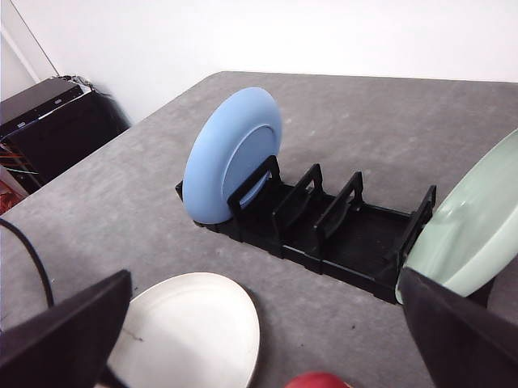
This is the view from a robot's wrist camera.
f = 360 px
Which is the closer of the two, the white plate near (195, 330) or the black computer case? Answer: the white plate
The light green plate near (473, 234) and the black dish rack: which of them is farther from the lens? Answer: the black dish rack
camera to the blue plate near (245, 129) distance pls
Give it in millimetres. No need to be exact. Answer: ~432 millimetres
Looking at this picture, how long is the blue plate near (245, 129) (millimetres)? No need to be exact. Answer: ~180 millimetres
